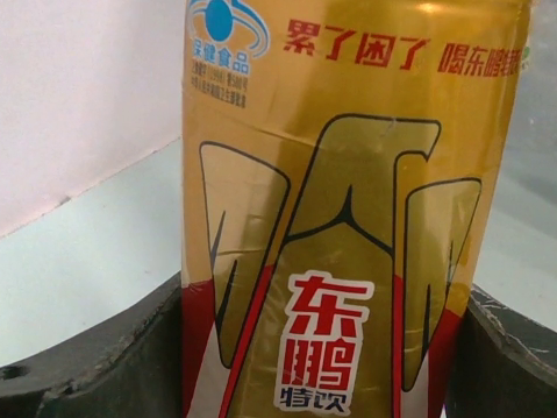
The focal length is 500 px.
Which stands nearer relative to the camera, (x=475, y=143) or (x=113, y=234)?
(x=475, y=143)

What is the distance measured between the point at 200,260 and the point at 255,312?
0.55 inches

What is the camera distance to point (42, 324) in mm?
521

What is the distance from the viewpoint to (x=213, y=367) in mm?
99

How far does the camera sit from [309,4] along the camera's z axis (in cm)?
6.8

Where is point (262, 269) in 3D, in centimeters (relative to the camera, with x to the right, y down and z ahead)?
(-0.3, 1.0, 8.6)

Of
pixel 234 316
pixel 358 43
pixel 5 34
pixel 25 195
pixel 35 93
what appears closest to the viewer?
pixel 358 43

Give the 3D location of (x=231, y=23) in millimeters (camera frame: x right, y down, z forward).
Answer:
(-7, -27, 74)

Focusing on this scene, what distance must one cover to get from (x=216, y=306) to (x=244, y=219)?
0.020 m

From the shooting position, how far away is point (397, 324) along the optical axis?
8.8cm

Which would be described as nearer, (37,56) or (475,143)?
(475,143)

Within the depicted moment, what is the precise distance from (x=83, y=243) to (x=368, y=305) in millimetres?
571

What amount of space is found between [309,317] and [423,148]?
3.5cm

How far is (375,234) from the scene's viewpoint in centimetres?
8.1

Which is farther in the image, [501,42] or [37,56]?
[37,56]

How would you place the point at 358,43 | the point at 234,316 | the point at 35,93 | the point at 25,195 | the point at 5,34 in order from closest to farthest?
the point at 358,43 < the point at 234,316 < the point at 5,34 < the point at 35,93 < the point at 25,195

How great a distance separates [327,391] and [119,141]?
0.665 m

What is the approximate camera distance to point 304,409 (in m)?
0.096

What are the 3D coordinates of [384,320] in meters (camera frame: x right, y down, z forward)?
(0.019, 0.020, 0.088)

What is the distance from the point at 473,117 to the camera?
0.251ft

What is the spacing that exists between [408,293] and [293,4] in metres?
0.051

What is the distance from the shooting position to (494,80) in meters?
0.076

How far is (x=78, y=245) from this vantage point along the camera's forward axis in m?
0.603
